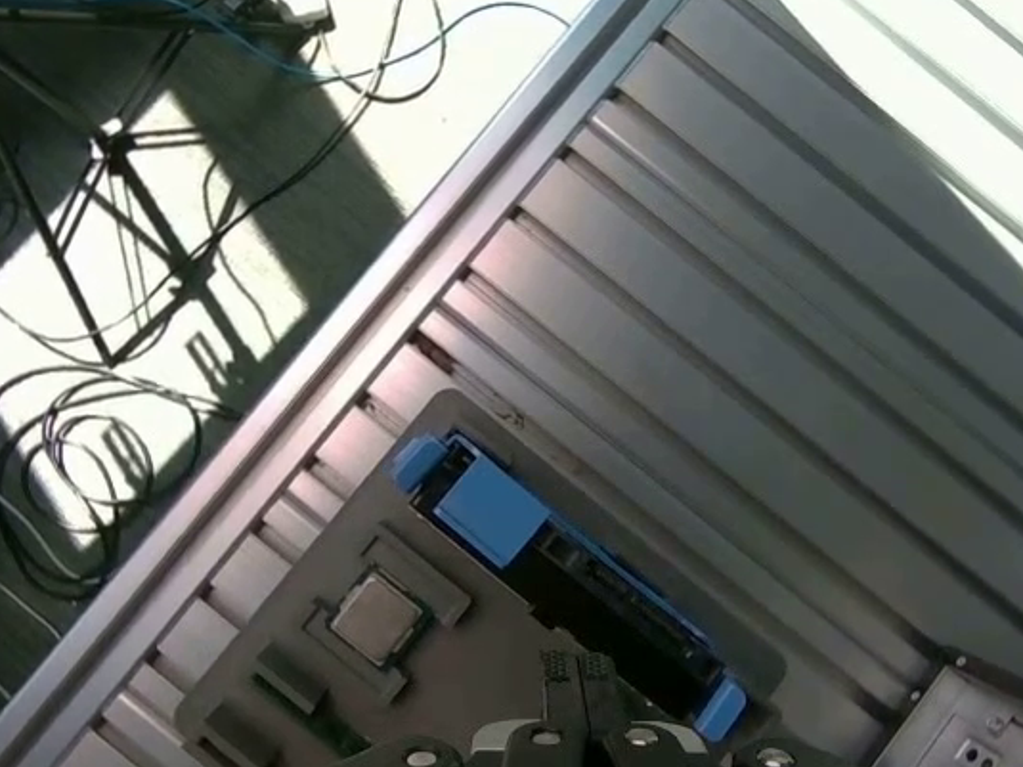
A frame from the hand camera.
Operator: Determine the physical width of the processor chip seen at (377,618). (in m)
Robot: 0.034
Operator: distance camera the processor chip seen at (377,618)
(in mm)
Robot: 348
